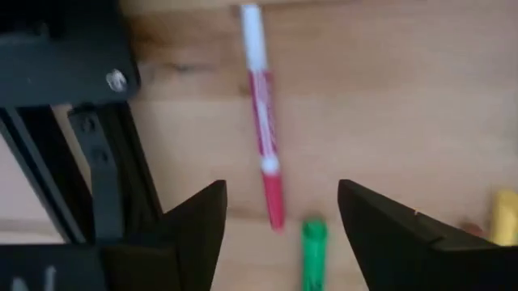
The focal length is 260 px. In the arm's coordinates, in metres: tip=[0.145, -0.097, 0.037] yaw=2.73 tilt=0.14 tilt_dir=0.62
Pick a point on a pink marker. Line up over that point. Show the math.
Pink marker: at (260, 110)
Going straight down, the gripper lands at: (284, 137)
Offset right in the image: about -0.015 m
Offset up in the image: about 0.019 m
Image right, in the arm's axes = (cos(yaw), sin(yaw)) = (cos(2.73), sin(2.73)) = (-0.916, 0.400)
Image up, in the arm's axes = (-sin(yaw), cos(yaw)) = (-0.400, -0.916)
Move = offset right * image right + offset up * image up = -0.015 * (-0.916, 0.400) + 0.019 * (-0.400, -0.916) = (0.006, -0.023) m
New position = tip + move = (0.145, -0.097) + (0.006, -0.023) = (0.151, -0.120) m
Distance to move = sqrt(0.006^2 + (-0.023)^2) = 0.024 m
Lined up already (within 0.02 m)? 0.024 >= 0.02, so no
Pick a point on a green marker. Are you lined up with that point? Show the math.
Green marker: at (313, 227)
Going straight down, the gripper lands at: (284, 137)
Offset right in the image: about 0.022 m
Offset up in the image: about -0.067 m
Image right, in the arm's axes = (cos(yaw), sin(yaw)) = (cos(2.73), sin(2.73)) = (-0.916, 0.400)
Image up, in the arm's axes = (-sin(yaw), cos(yaw)) = (-0.400, -0.916)
Move = offset right * image right + offset up * image up = 0.022 * (-0.916, 0.400) + (-0.067) * (-0.400, -0.916) = (0.007, 0.070) m
New position = tip + move = (0.145, -0.097) + (0.007, 0.070) = (0.152, -0.027) m
Distance to move = sqrt(0.007^2 + 0.070^2) = 0.070 m
Lined up (within 0.02 m)? 0.070 >= 0.02, so no
